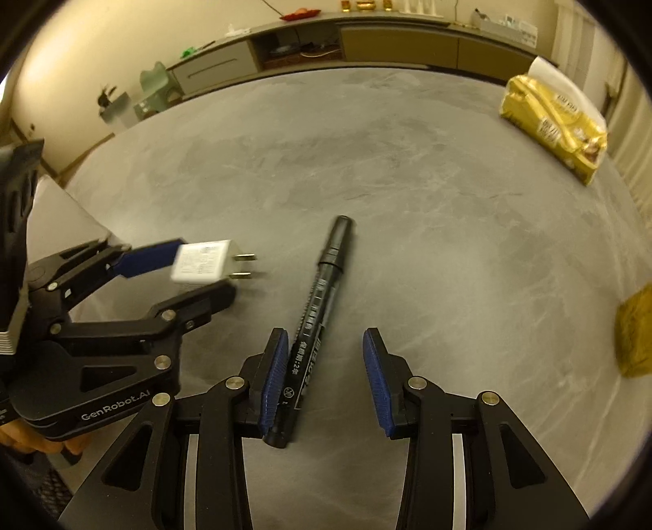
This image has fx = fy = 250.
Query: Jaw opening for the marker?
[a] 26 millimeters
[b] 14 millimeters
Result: [b] 14 millimeters
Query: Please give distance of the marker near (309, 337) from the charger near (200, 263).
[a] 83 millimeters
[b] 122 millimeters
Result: [a] 83 millimeters
